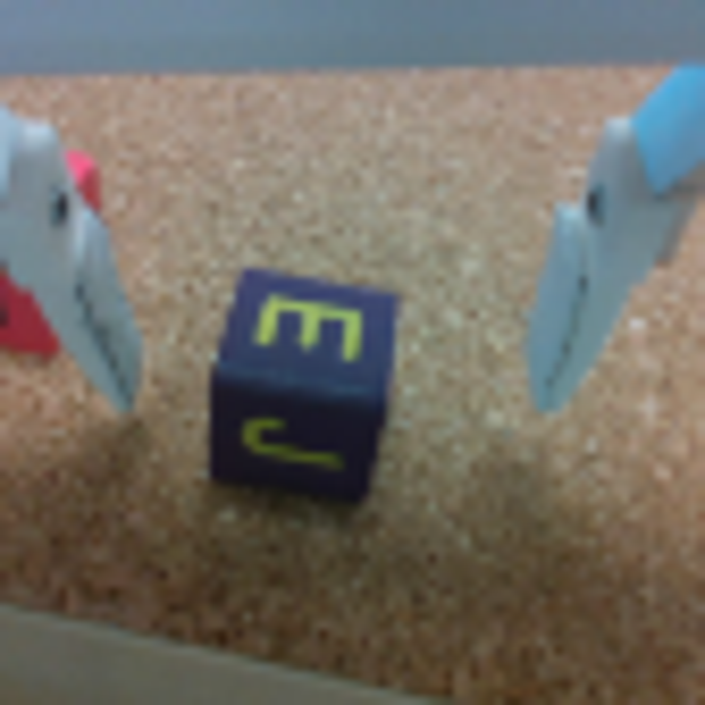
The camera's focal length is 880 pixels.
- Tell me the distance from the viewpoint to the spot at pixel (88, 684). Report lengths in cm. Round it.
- 19 cm.
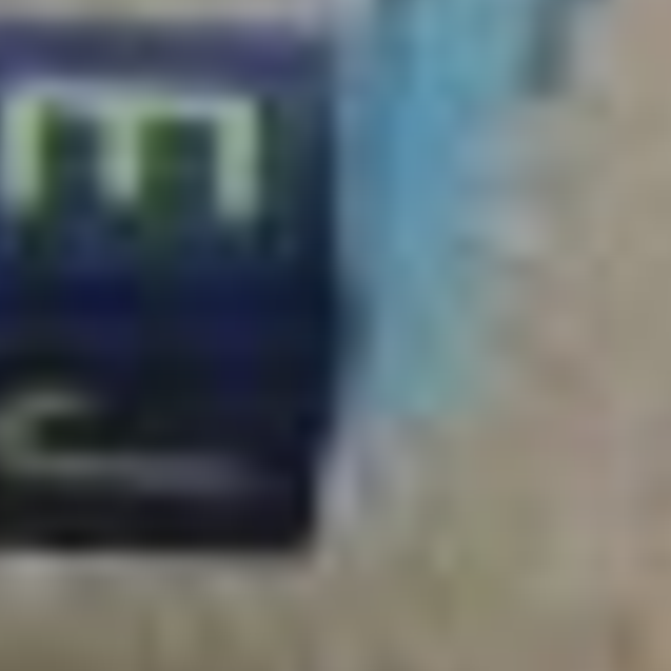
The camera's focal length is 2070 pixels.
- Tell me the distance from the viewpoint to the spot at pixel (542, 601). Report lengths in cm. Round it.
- 26 cm.
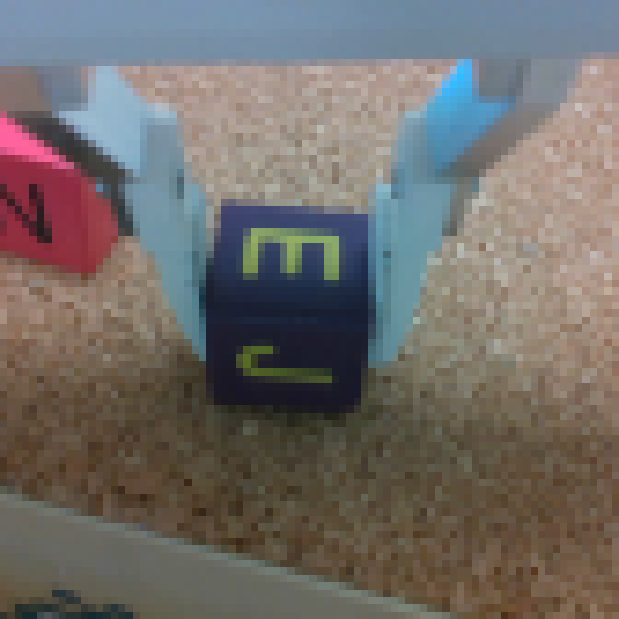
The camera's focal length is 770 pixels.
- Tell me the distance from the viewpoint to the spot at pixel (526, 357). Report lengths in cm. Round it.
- 20 cm.
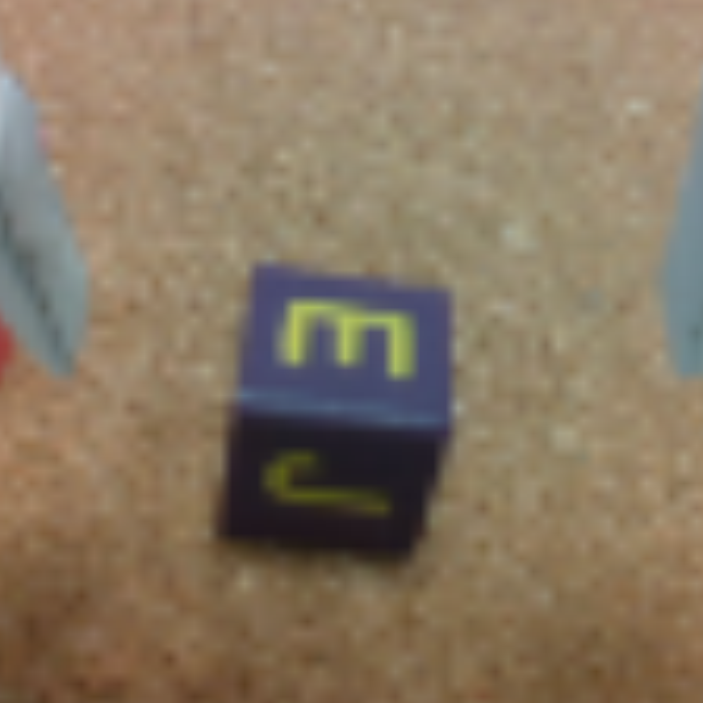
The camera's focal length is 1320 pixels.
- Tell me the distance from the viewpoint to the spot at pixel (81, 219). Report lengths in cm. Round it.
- 28 cm.
